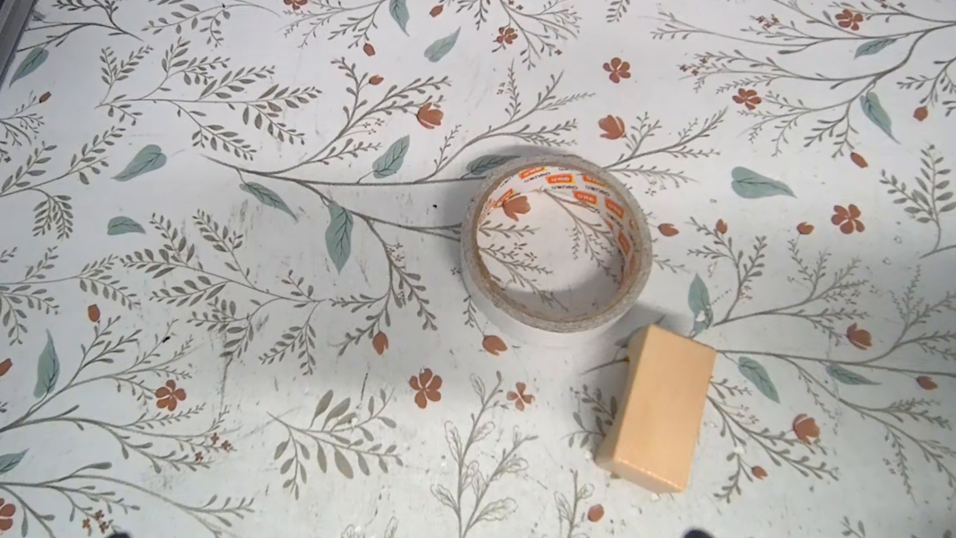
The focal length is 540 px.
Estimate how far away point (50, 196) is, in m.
0.32
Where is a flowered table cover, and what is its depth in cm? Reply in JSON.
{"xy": [867, 87], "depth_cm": 31.4}
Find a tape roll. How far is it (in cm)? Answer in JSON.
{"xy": [557, 235], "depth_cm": 29.2}
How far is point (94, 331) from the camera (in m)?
0.29
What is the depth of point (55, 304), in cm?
29.5
